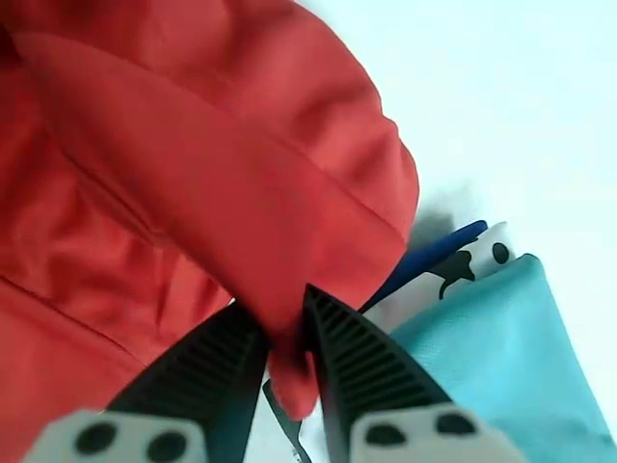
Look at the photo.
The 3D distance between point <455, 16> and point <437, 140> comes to 6.7 centimetres.
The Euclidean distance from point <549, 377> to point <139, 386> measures 20.4 centimetres.
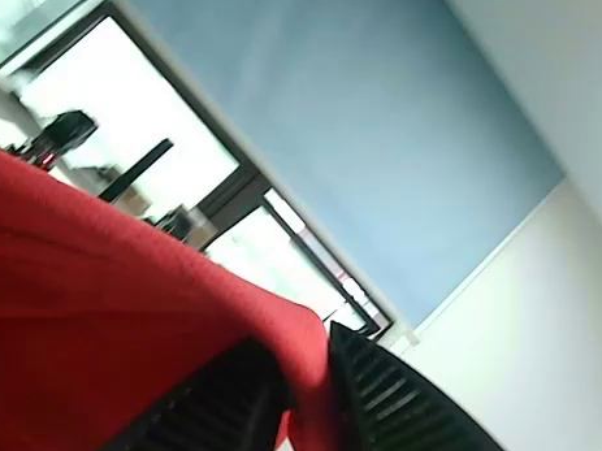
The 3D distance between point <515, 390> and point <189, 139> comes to 230.3 centimetres.
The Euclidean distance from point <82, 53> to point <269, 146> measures 91.8 centimetres.
